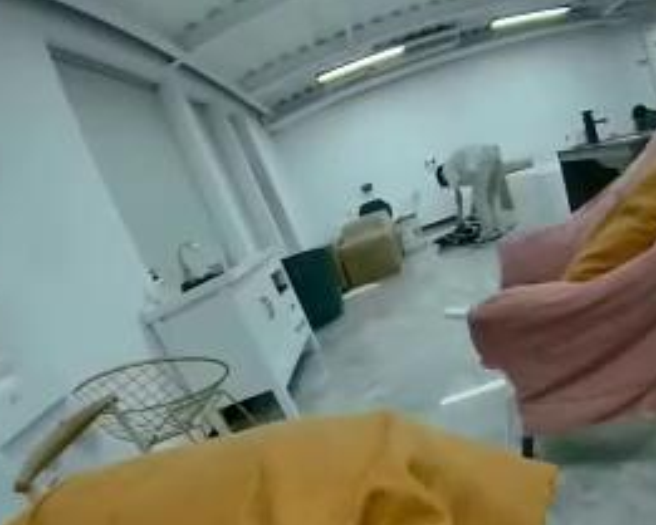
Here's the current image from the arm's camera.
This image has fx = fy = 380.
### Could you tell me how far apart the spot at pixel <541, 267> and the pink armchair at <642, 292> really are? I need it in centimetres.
Estimated: 52.7 centimetres.

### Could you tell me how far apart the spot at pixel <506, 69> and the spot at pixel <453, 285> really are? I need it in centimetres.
Estimated: 382.3 centimetres.

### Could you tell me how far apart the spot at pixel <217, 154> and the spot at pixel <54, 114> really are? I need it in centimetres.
Estimated: 248.4 centimetres.

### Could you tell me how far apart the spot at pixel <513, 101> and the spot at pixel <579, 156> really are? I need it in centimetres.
Estimated: 359.7 centimetres.

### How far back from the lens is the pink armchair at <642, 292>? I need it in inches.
About 19.3 inches.

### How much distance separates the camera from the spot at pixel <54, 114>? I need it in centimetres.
Roughly 178.2 centimetres from the viewpoint.

